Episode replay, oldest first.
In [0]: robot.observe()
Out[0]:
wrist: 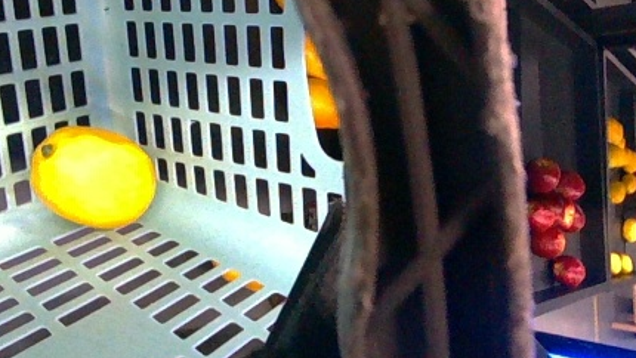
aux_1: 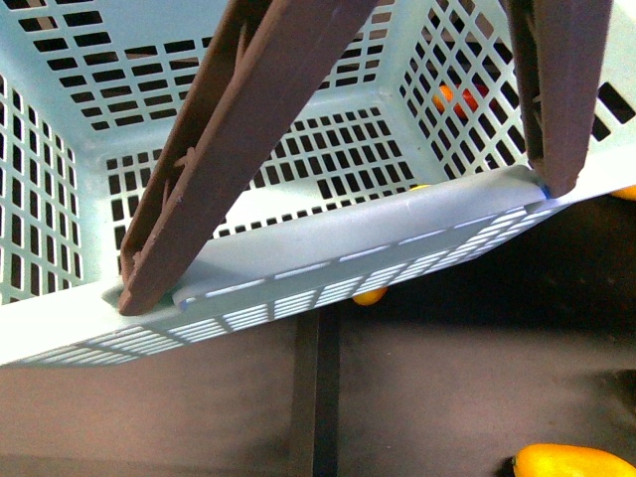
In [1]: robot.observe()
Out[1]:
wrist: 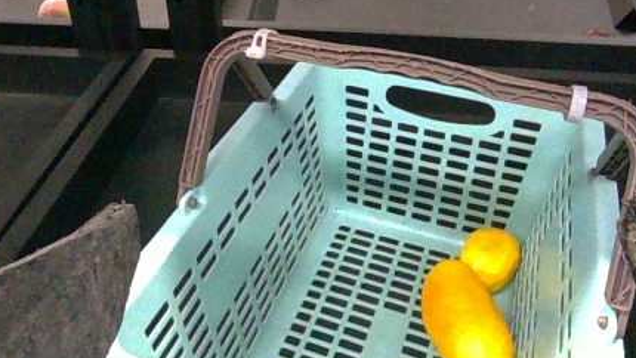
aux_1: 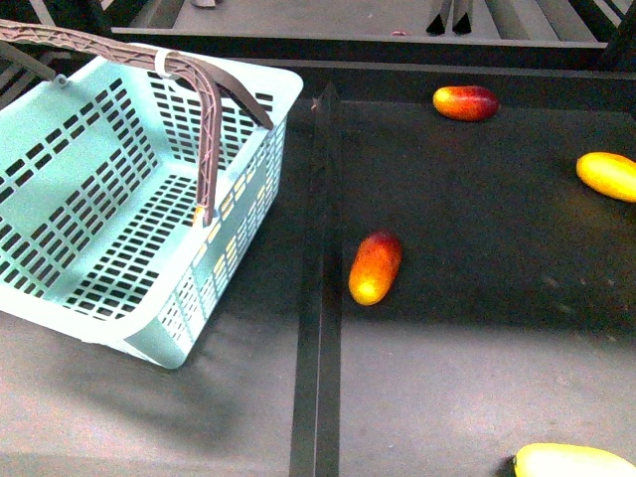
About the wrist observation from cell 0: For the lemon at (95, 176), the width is 67 millimetres.
